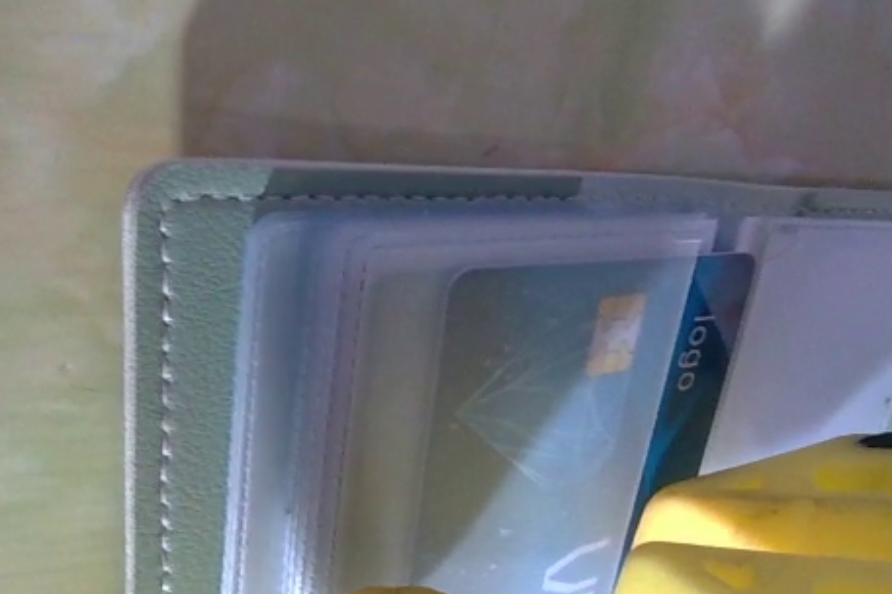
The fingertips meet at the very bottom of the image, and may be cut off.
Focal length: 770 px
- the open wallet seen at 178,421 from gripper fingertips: 0.034 meters
